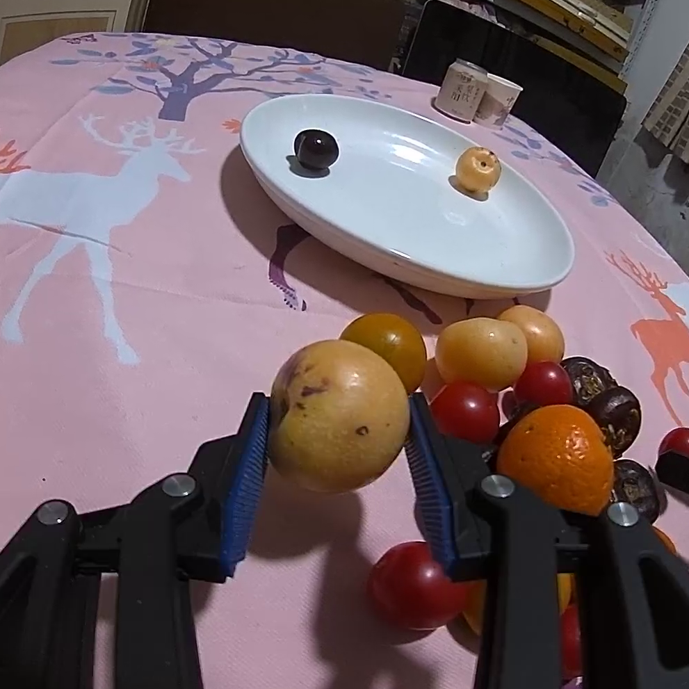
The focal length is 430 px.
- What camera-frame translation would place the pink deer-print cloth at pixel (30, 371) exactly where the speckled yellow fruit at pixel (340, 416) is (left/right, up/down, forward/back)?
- 0.116 m right, then 0.001 m down, then 0.030 m back
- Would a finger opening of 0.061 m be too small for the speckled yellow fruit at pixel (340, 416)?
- No
